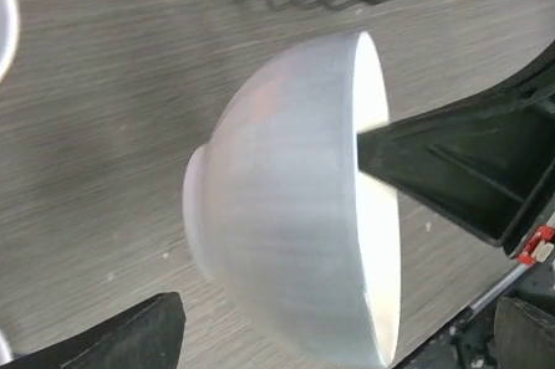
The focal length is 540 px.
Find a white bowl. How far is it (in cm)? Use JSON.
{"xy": [293, 226], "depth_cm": 14.6}
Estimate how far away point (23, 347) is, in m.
0.274
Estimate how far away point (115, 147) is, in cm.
30.4
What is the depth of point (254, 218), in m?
0.151
